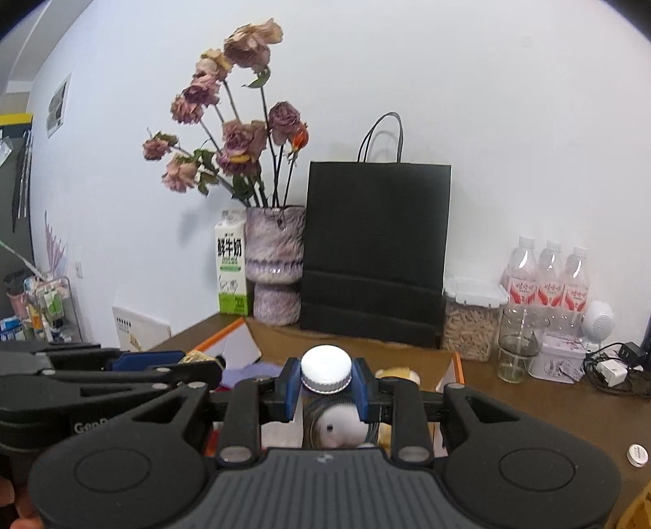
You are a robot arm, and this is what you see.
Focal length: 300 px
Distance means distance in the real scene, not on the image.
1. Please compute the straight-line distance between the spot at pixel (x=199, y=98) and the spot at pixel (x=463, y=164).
about 48.9 centimetres
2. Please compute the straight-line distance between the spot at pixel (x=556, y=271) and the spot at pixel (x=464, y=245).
about 20.0 centimetres
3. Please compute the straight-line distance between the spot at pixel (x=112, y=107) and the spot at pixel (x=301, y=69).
about 88.2 centimetres
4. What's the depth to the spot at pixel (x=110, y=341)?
about 121.4 centimetres
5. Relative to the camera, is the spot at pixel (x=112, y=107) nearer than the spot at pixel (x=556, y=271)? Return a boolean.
false
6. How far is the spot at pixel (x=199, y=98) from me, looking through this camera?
about 38.7 centimetres
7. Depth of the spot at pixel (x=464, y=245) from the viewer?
about 54.7 centimetres
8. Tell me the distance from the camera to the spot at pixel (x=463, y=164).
about 50.1 centimetres
